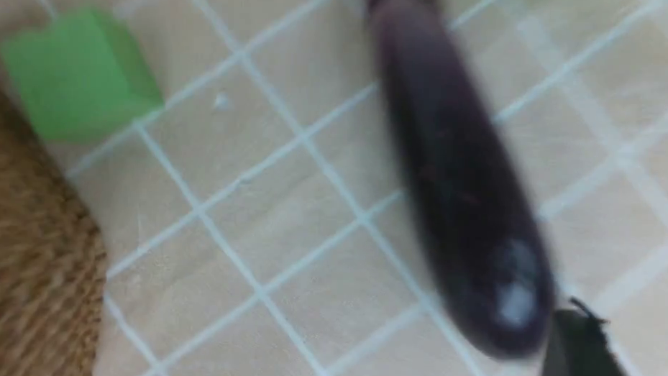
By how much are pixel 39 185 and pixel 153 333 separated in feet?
0.225

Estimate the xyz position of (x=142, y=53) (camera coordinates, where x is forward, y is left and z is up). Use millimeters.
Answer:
(259, 74, 52)

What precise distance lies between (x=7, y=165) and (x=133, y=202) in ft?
0.161

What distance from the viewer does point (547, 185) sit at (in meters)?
0.248

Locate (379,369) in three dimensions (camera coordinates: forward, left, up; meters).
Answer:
(0.248, -0.017, -0.069)

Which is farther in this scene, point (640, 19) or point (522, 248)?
point (640, 19)

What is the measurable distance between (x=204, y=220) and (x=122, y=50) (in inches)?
2.68

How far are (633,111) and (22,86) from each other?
0.223 m

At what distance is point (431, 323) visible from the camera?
0.811 ft

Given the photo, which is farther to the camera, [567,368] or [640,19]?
[640,19]

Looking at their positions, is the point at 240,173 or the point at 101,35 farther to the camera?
the point at 240,173

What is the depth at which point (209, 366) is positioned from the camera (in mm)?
251

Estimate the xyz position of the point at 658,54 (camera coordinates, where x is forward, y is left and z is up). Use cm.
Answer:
(25.0, -12.8, 5.3)

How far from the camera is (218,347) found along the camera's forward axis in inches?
9.89

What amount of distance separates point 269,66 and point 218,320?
0.328 ft

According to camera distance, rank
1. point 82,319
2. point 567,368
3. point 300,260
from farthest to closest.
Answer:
point 300,260
point 82,319
point 567,368

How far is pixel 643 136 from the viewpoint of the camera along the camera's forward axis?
24.8 cm

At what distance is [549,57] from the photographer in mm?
252

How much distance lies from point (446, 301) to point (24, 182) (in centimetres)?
14.5

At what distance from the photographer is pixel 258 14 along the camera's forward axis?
0.851ft

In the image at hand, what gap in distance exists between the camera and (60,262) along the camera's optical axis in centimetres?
21.1

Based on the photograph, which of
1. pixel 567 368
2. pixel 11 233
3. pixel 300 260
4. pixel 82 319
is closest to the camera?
pixel 567 368

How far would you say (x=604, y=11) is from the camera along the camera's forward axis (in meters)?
0.253
